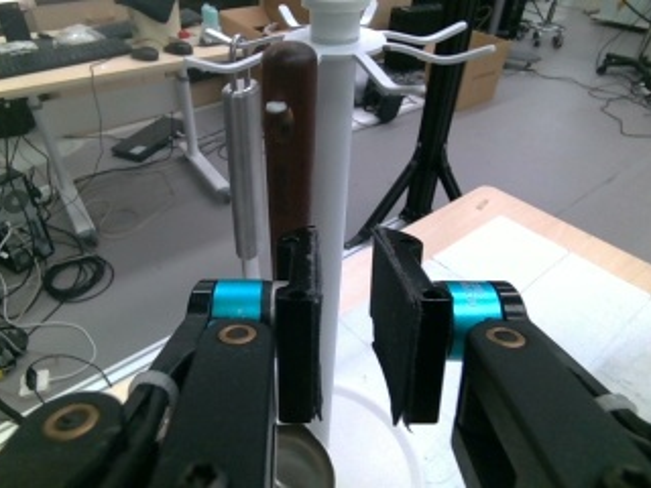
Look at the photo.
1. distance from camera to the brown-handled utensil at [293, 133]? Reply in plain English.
Maybe 14 cm.
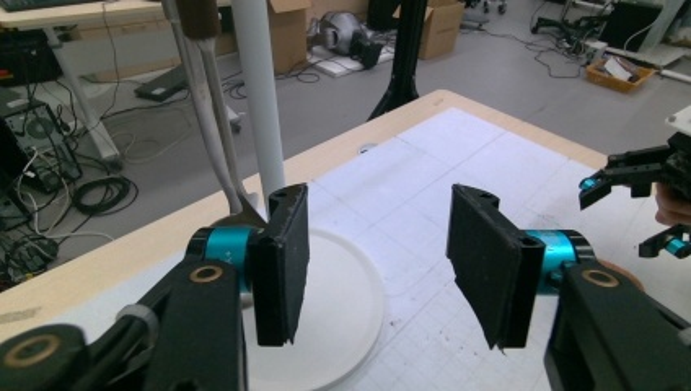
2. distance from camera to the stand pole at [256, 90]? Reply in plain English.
Maybe 22 cm.
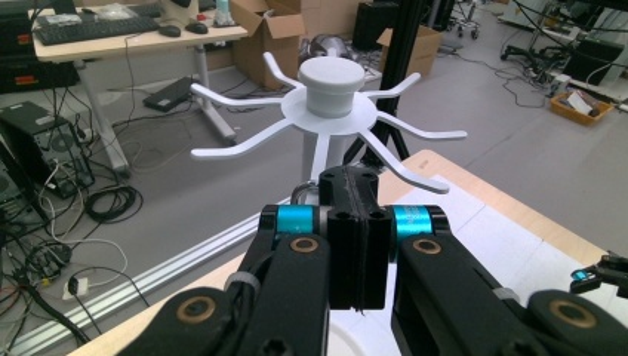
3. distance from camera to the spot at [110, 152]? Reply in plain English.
Maybe 158 cm.
